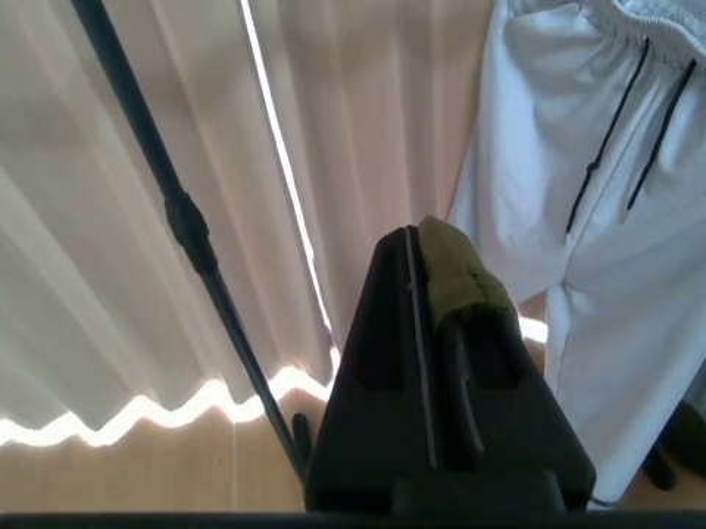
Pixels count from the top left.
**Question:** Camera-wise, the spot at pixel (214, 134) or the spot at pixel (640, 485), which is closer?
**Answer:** The spot at pixel (214, 134)

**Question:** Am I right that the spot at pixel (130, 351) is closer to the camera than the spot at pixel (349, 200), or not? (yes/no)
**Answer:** No

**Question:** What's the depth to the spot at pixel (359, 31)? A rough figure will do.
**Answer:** 26 inches

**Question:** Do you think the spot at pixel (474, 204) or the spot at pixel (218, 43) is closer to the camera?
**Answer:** The spot at pixel (218, 43)

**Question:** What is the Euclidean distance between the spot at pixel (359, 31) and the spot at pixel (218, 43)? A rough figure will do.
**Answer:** 8 inches

